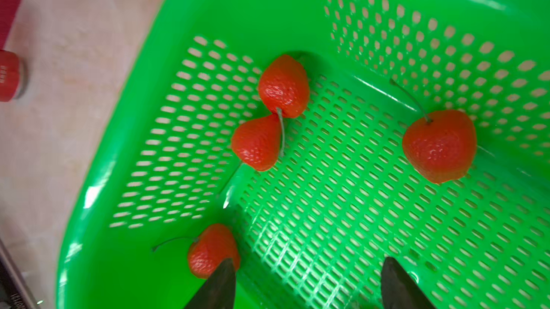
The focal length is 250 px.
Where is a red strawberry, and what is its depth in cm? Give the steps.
Pixel: (439, 143)
Endpoints: (429, 120), (459, 177)
Span in pixels = sqrt((459 - 429)**2 + (177 - 120)**2) = 64 px
Physical span ~ 3.6 cm
Depth = focal length * physical span / span in pixels = 250 * 3.6 / 64 = 14.1 cm
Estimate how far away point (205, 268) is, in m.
0.19
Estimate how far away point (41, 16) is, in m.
0.36
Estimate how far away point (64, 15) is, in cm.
33.7
